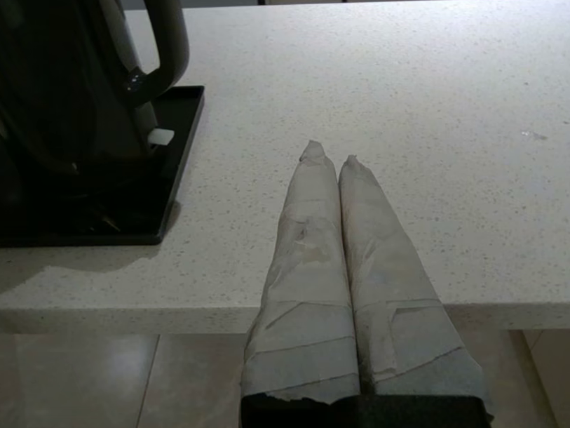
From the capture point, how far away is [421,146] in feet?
1.497

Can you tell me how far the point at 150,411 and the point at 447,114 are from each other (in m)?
0.985

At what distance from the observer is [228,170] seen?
0.448 metres

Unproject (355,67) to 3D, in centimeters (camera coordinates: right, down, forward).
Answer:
(9.0, -18.8, 57.6)

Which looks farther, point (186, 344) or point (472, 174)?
point (186, 344)

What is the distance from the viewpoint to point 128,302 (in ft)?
1.142

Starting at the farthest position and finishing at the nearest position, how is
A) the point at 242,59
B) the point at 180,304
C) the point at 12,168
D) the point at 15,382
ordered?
the point at 15,382
the point at 242,59
the point at 12,168
the point at 180,304

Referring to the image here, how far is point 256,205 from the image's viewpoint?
0.410m

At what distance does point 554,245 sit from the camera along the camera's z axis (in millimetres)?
361

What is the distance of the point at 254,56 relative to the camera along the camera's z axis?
0.615 meters

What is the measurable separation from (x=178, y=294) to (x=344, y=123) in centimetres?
25.9

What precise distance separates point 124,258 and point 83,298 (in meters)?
0.044

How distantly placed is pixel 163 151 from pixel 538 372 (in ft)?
3.600

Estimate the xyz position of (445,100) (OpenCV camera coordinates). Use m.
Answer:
(0.185, -0.130, 0.511)

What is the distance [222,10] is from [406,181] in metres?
0.485

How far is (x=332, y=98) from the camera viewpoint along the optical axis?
0.528 metres

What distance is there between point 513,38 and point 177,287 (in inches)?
21.95

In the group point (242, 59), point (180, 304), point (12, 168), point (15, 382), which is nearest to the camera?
point (180, 304)

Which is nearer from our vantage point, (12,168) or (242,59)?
(12,168)

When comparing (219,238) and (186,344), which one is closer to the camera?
(219,238)

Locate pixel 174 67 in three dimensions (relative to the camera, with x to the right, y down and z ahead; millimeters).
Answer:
(-85, -113, 348)

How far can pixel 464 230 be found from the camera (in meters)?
0.376

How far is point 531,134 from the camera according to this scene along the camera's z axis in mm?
459
